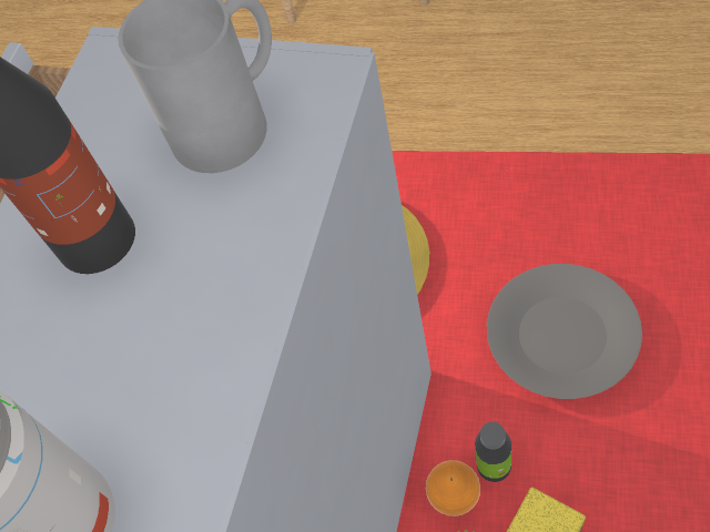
Check whether the distance from the camera to the mug near <203, 88> exceeds 20 inches. Format: JSON
=> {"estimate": true}
In this picture, how far from the camera is the spot at <631, 355> in inches? Round it. Format: JSON
=> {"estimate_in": 47}
Need the closer of the plate near <564, 330> and the bottle near <493, 452> to the camera. Format: JSON
=> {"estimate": "bottle"}
Of the spot at <622, 347> and the spot at <162, 286>, which is a longer way from the camera? Format: JSON
=> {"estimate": "spot at <622, 347>"}
Tell me which of the spot at <408, 214> and the spot at <301, 136> is more distant from the lens. Format: JSON
=> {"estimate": "spot at <408, 214>"}
